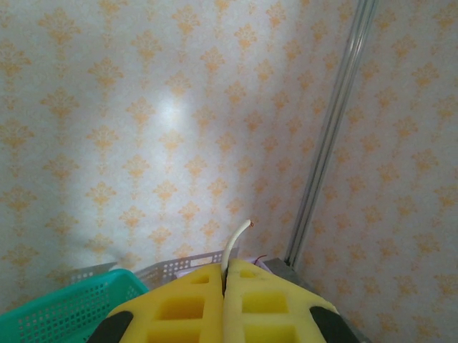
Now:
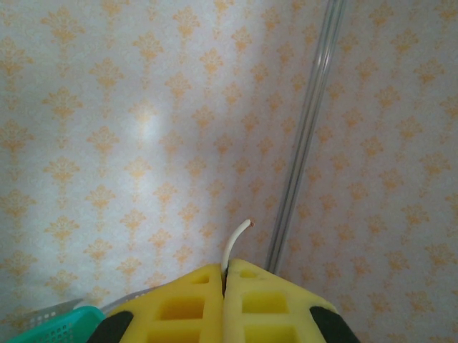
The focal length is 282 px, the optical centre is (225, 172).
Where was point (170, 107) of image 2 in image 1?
[204, 81]
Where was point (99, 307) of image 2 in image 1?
[132, 271]
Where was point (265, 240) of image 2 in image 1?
[290, 221]
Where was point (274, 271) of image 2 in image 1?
[297, 253]
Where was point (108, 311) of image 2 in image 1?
[139, 276]
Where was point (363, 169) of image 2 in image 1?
[395, 150]
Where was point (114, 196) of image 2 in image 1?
[149, 166]
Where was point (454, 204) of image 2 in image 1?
out of view
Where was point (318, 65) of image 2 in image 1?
[352, 43]
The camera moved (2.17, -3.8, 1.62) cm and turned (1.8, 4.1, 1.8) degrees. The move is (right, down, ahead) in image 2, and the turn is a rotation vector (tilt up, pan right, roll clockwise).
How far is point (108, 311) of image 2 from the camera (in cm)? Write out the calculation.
Same point in image 1: (139, 276)
Lens distortion: small
With the camera's turn undone = (139, 276) rotated by (-1.8, -4.1, -1.8) degrees = (119, 292)
Shift in y = 292 - 311 = -19 px
Pixels from centre = 292 - 172 = 120 px
Depth = (focal length * move down - pixels from centre * move ahead) / shift = (282 * (-3.8) - 120 * 1.62) / (-19) = (-1071.6 - 194.4) / (-19) = -1266 / (-19) = 66.6 cm
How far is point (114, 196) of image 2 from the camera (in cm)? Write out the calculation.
Same point in image 1: (149, 166)
Lens distortion: small
With the camera's turn undone = (149, 166) rotated by (-1.8, -4.1, -1.8) degrees = (127, 178)
Shift in y = 178 - 196 = -18 px
Pixels from centre = 178 - 172 = 6 px
Depth = (focal length * move down - pixels from centre * move ahead) / shift = (282 * (-3.8) - 6 * 1.62) / (-18) = (-1071.6 - 9.72) / (-18) = -1081.32 / (-18) = 60.1 cm
